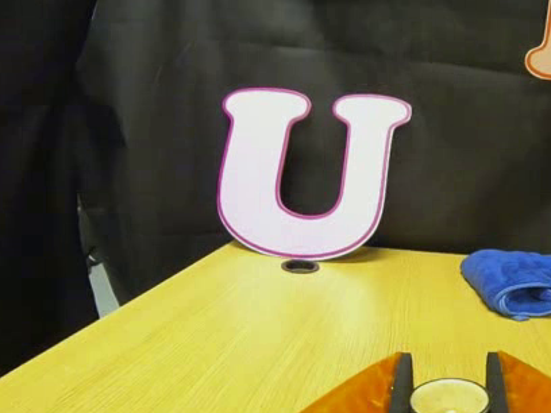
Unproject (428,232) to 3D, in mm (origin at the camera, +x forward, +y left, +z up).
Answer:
(743, -273, -56)

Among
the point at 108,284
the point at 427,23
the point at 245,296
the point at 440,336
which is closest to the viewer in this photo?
the point at 440,336

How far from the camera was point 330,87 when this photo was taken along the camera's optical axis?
0.727 m

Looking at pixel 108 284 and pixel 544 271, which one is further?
pixel 108 284

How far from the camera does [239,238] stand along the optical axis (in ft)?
2.373

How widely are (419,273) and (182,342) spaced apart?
397 mm

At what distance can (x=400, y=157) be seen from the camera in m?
0.720

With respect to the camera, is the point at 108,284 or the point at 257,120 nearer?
the point at 257,120

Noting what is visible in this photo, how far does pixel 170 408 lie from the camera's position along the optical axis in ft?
0.941

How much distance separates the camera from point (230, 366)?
0.359 m

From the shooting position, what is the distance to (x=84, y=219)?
80.9 centimetres

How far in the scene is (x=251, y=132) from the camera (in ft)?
2.459

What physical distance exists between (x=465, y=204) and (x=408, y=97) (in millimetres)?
239

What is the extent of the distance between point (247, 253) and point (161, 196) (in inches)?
8.69

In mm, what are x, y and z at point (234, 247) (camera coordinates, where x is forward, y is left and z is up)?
(742, 73, -78)

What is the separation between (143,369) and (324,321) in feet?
0.702

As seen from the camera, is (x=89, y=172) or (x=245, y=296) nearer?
(x=245, y=296)

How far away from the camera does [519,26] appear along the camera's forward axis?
57.8 centimetres

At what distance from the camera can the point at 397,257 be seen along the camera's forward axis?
71.6 cm

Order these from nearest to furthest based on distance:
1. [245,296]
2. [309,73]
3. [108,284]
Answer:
1. [245,296]
2. [309,73]
3. [108,284]

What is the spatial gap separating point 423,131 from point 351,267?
0.952 ft

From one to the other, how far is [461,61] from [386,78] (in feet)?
0.439

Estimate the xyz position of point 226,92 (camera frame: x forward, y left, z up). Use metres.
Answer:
(0.760, 0.099, 0.224)
